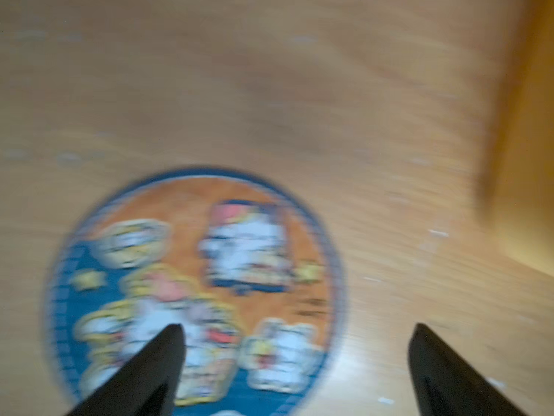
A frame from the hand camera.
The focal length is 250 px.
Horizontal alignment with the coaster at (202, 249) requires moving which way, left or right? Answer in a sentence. Aligning the TCP with the coaster at (202, 249) requires a shift to the left.
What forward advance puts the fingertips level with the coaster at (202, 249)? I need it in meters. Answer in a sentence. Depth-wise, along the approach, the coaster at (202, 249) lies in front of the fingers by 0.064 m.
